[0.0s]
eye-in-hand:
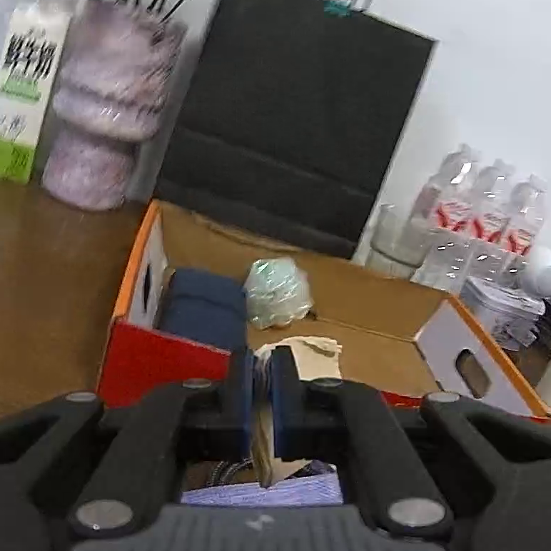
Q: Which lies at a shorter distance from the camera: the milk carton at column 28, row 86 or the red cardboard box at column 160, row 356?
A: The red cardboard box.
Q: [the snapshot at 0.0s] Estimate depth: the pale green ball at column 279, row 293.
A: 0.460 m.
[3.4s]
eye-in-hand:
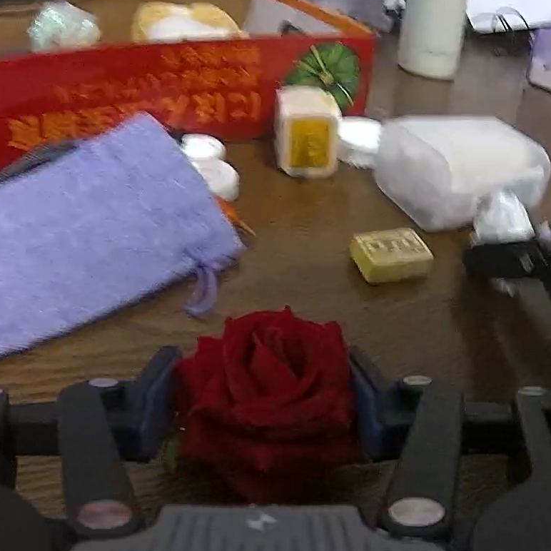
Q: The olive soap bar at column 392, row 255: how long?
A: 0.036 m.
